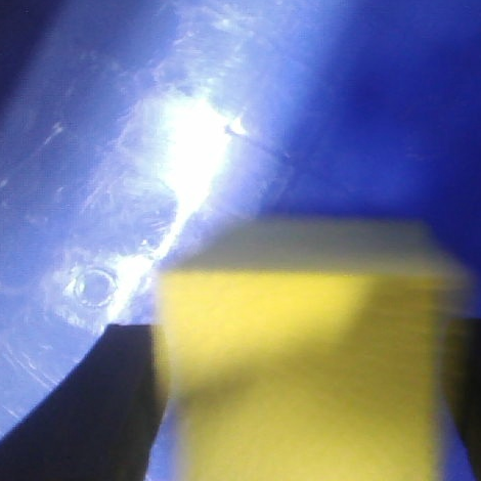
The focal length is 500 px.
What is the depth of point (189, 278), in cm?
8.4
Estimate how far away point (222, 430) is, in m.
0.09
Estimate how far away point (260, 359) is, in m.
0.09
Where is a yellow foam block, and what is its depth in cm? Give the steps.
Position in the image: (301, 330)
Edges: (158, 351), (437, 351)
Apparent size = 437 - 158 = 279 px
Physical size ≈ 4.8 cm
Distance = focal length * physical size / apparent size = 500 * 4.8 / 279 = 8.6 cm
